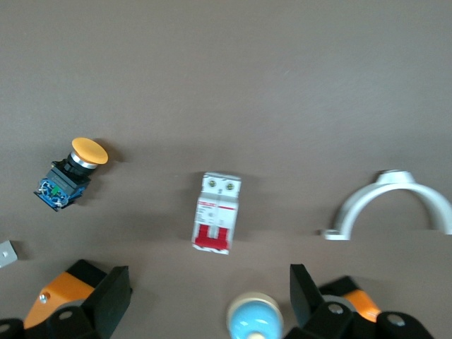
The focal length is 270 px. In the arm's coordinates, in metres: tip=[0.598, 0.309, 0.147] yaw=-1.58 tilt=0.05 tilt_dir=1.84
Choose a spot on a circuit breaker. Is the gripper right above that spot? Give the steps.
Circuit breaker: at (217, 212)
Going straight down, the gripper lands at: (219, 223)
Offset right in the picture: about -0.001 m
Offset up in the picture: about 0.010 m
Picture right, in the arm's axes = (cos(yaw), sin(yaw)) = (cos(-1.58), sin(-1.58)) = (-0.009, -1.000)
Picture up, in the arm's axes = (-sin(yaw), cos(yaw)) = (1.000, -0.009)
Move = offset right * picture right + offset up * picture up = -0.001 * (-0.009, -1.000) + 0.010 * (1.000, -0.009) = (0.010, 0.001) m
New position = tip + move = (0.598, 0.309) + (0.010, 0.001) = (0.608, 0.310) m
Distance to move = sqrt(0.010^2 + 0.001^2) = 0.010 m
Lined up (within 0.02 m)? 0.010 < 0.02, so yes
